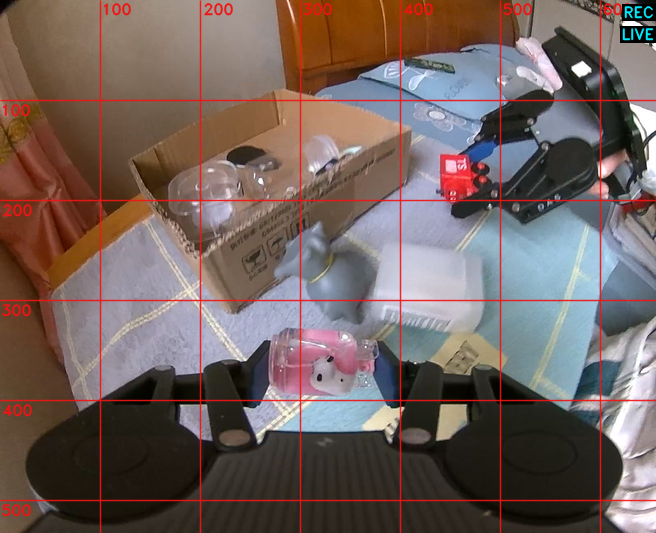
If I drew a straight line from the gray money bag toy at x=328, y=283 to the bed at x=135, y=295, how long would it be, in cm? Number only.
20.1

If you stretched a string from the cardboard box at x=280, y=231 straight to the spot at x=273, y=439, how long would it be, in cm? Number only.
19.2

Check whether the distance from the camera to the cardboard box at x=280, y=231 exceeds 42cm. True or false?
false

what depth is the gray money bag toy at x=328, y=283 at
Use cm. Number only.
22.2

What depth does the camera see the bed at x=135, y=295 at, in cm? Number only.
26.8

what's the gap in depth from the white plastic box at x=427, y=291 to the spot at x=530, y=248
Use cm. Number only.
6.3

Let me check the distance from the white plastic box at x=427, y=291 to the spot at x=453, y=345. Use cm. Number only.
5.3

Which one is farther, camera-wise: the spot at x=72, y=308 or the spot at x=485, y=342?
spot at x=72, y=308

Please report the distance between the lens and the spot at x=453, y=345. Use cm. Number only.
22.7

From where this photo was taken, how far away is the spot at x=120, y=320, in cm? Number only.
25.1

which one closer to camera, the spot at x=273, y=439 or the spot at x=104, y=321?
spot at x=273, y=439

